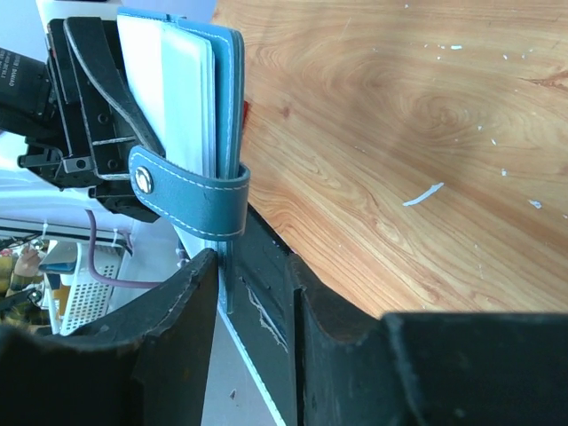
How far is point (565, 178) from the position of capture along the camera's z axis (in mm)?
208

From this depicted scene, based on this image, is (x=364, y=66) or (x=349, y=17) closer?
(x=364, y=66)

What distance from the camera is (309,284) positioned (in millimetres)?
104

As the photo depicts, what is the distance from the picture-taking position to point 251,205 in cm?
45.9

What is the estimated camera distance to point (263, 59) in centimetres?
49.1

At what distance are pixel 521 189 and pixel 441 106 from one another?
83 millimetres

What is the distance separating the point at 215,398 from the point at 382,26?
1.428ft

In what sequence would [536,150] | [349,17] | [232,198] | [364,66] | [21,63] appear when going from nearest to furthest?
[232,198] → [536,150] → [21,63] → [364,66] → [349,17]

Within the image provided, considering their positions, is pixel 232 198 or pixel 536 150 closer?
pixel 232 198

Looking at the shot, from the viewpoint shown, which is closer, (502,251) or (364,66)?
(502,251)

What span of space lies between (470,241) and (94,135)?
24.8 cm

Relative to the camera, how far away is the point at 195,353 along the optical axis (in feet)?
0.345

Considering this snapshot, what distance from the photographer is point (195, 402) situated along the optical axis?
0.107 meters

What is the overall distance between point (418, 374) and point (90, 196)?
48.0 cm

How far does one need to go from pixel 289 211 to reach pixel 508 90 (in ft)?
0.719

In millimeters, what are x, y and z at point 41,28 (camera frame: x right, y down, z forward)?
(-402, -305, 604)

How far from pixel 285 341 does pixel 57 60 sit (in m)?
0.294

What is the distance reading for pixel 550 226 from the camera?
0.690ft

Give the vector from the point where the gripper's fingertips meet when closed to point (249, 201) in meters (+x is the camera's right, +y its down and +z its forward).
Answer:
(-0.029, -0.031, 0.317)

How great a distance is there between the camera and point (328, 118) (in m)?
0.369

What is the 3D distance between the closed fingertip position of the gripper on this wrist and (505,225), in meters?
0.164

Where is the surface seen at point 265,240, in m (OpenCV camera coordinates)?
(-0.021, 0.031, 0.423)

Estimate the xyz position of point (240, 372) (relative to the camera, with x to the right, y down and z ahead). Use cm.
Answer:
(-4.9, 17.6, 41.8)

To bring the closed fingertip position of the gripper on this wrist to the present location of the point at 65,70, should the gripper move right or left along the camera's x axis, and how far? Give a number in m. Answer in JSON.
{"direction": "left", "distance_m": 0.124}

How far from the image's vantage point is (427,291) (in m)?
0.261

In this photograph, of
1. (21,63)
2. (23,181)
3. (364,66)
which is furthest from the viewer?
(23,181)

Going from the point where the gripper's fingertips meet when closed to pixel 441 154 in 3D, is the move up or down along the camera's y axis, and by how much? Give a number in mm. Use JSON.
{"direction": "up", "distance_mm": 57}
